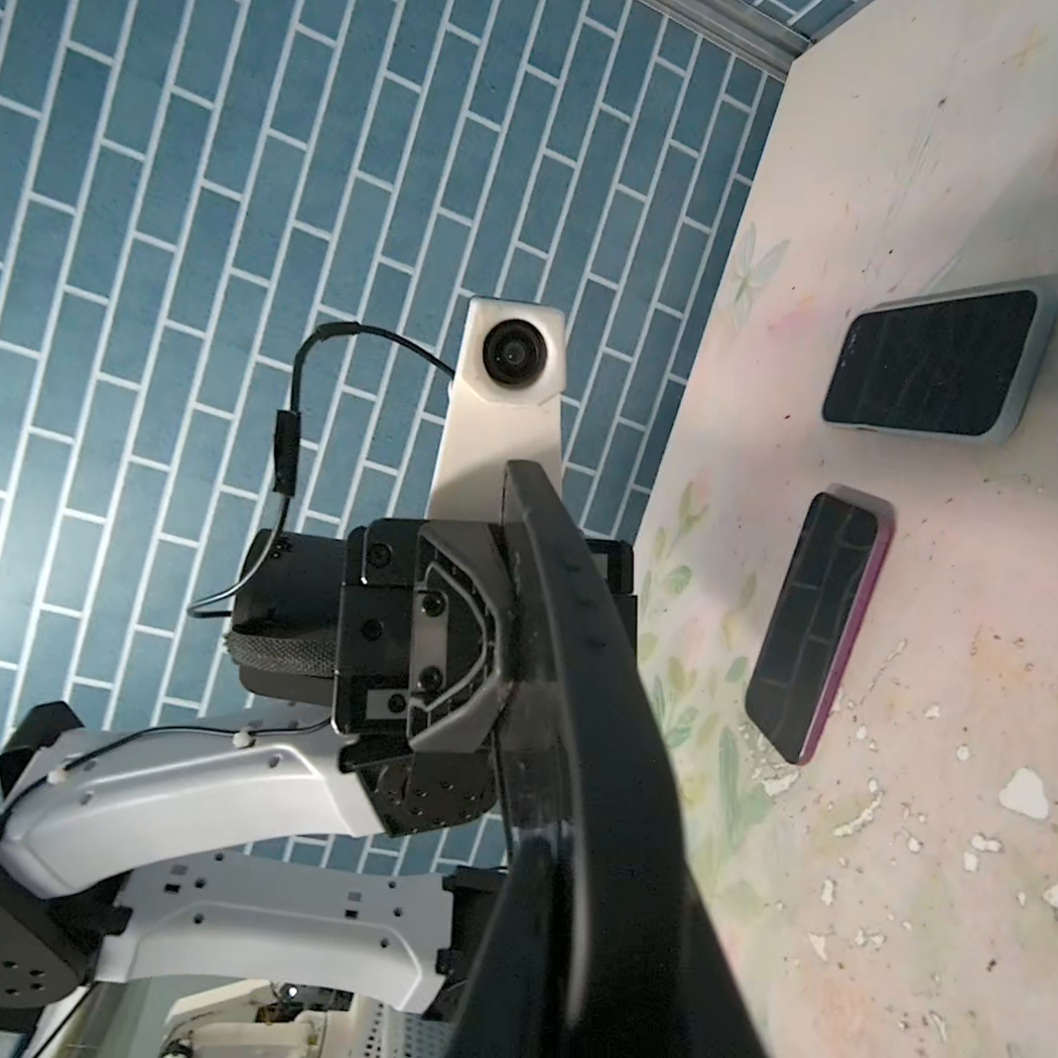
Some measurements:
Cropping away the lower part of the picture bit by bit, which of the silver-edged phone located at [941, 361] or the magenta-edged phone located at [815, 623] is the last to remain?
the silver-edged phone

If I add a logo on one half, which half makes it overlap the silver-edged phone located at [941, 361], left or right?
right

